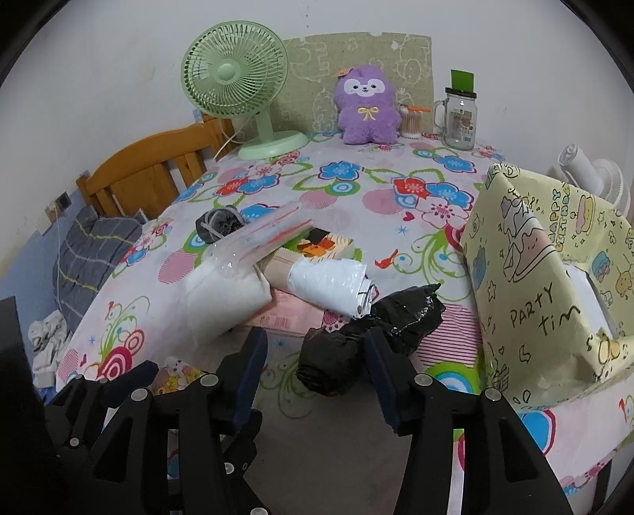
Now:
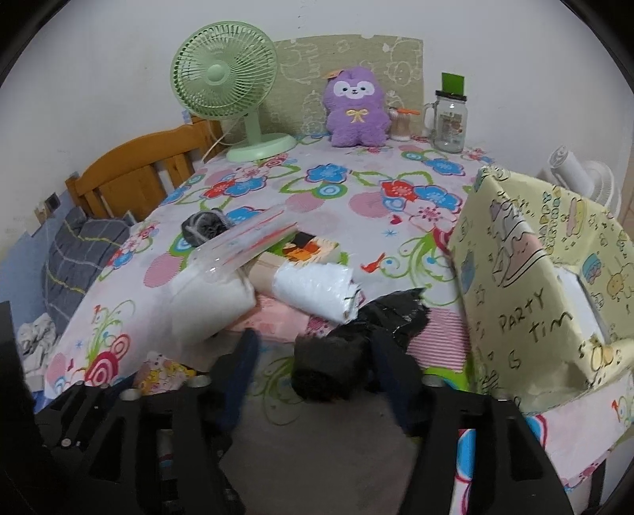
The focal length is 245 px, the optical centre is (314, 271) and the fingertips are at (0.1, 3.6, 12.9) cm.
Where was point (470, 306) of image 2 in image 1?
[482, 301]
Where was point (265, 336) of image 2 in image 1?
[280, 331]
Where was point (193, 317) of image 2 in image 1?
[209, 312]
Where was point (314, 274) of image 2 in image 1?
[328, 269]
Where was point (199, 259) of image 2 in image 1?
[214, 255]
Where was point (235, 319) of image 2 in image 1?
[251, 314]
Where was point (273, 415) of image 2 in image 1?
[287, 409]
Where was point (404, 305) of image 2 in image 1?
[415, 302]
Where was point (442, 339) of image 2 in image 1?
[454, 334]
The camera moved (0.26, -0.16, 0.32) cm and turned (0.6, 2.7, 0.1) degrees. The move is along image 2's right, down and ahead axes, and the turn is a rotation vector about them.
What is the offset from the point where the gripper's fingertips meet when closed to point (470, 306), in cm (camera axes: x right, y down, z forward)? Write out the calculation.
In image 1: (482, 301)
Lens distortion: too large to triangulate
Depth ~ 14.9 cm
Right of the camera ~ 11.2 cm
Down from the camera ~ 2.5 cm
From the fingertips = (right, down, depth) - fingertips = (11.2, 2.5, 14.9) - (0.1, 3.6, 12.9) = (11.1, -1.1, 2.0) cm
Between the fingers? no
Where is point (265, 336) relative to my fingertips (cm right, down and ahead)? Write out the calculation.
In image 1: (280, 331)
Lens distortion: small
Without the rotation = (280, 331) rotated by (-0.6, -2.7, -0.1) degrees = (268, 334)
Shift in x = 268 - 265 = 3 px, too small to triangulate
Depth ~ 17.0 cm
Right of the camera ~ -3.6 cm
Down from the camera ~ 4.7 cm
From the fingertips = (right, down, depth) - fingertips = (-3.6, 4.7, 17.0) - (0.1, 3.6, 12.9) = (-3.7, 1.1, 4.1) cm
Between the fingers? no
